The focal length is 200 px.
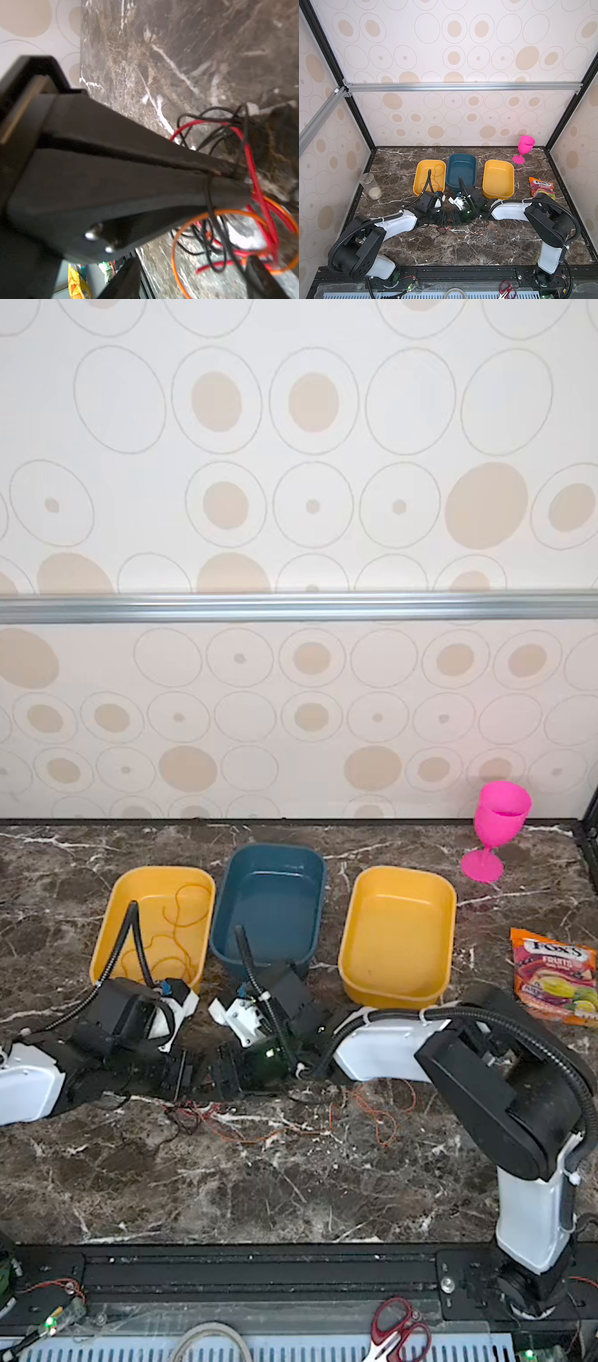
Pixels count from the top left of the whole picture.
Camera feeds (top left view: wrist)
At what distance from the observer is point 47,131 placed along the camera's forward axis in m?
0.073

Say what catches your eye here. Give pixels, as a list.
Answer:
- cables (268, 224)

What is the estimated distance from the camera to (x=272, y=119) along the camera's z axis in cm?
8.7

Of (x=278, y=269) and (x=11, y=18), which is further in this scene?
(x=11, y=18)

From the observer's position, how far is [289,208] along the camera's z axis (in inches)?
3.20

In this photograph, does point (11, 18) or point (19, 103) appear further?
point (11, 18)

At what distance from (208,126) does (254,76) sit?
0.043 metres

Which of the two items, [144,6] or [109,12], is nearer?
[144,6]

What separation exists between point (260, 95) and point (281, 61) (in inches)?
0.68

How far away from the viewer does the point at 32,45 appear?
485 millimetres

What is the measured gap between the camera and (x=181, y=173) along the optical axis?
0.071m

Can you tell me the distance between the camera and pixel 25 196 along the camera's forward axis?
0.060 meters

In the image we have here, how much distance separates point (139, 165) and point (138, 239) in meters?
0.044

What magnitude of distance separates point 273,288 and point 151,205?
0.053 metres

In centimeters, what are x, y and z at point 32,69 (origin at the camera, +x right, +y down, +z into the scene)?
(-5.0, -3.3, 10.3)

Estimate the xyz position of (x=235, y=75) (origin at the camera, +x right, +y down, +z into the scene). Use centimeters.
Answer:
(5.0, -4.0, 10.5)

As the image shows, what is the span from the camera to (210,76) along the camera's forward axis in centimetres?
12.3

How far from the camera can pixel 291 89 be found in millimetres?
78
